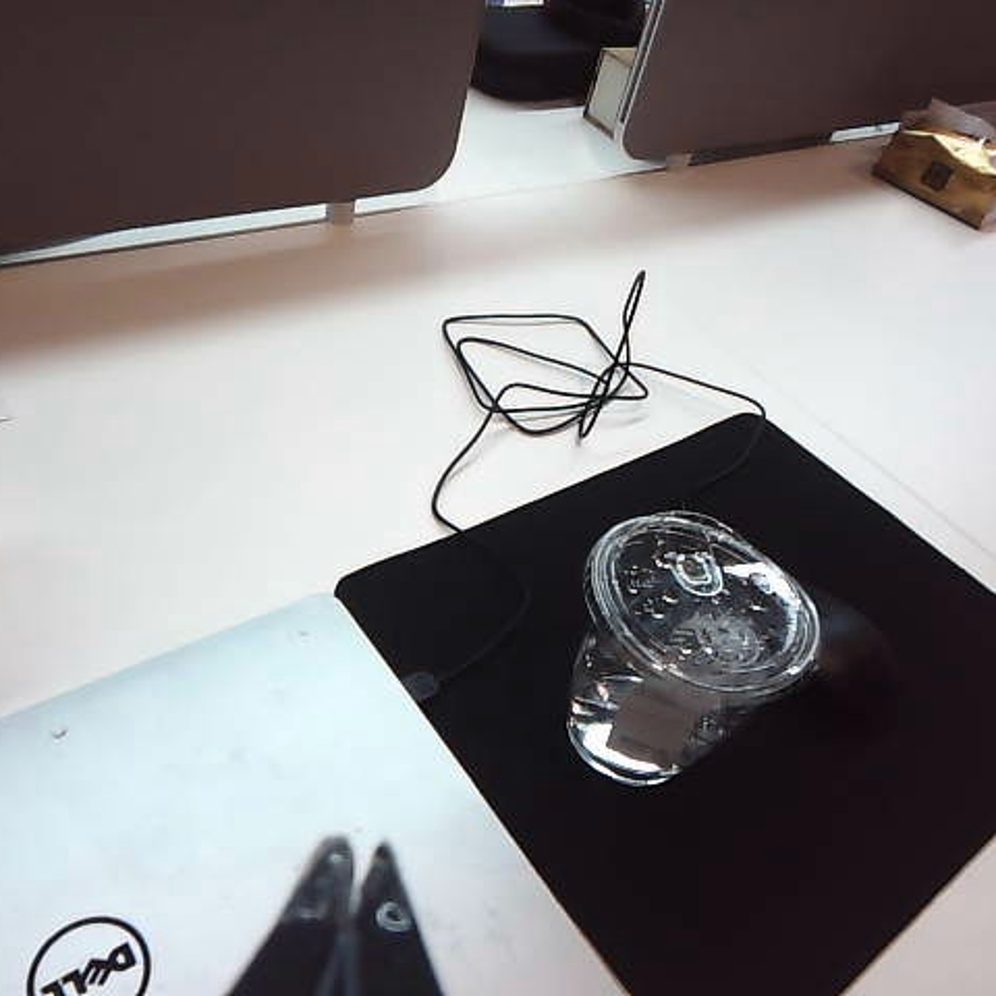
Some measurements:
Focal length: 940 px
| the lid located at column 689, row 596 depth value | 388 mm. |
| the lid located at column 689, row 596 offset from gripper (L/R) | Right by 105 mm. |
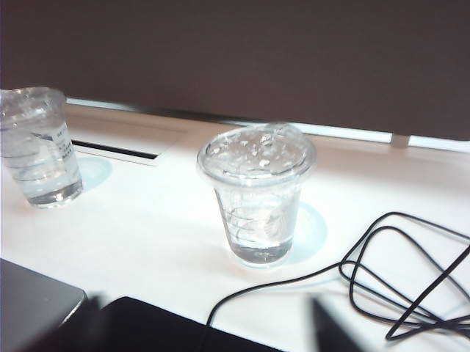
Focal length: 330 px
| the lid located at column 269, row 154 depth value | 263 mm. |
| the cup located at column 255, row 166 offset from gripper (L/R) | Right by 18 mm. |
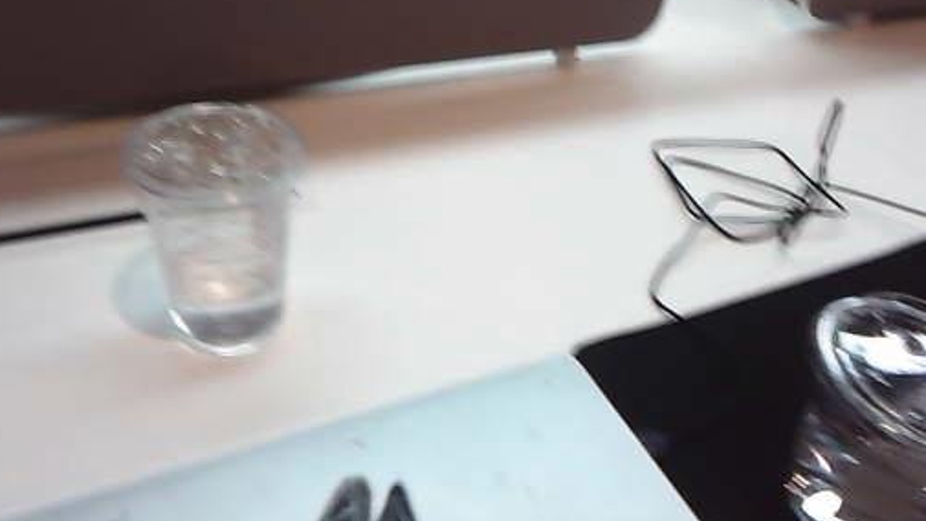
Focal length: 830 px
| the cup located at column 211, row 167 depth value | 438 mm. |
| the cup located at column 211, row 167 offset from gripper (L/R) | Left by 123 mm. |
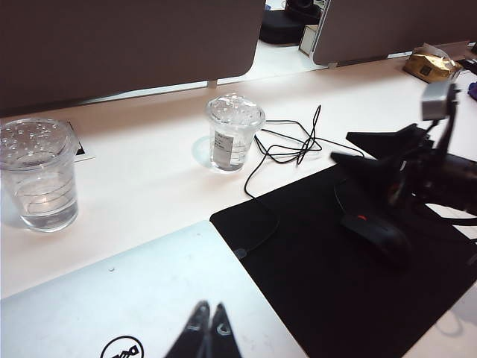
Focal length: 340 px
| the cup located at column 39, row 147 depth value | 378 mm. |
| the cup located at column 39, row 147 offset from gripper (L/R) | Left by 222 mm. |
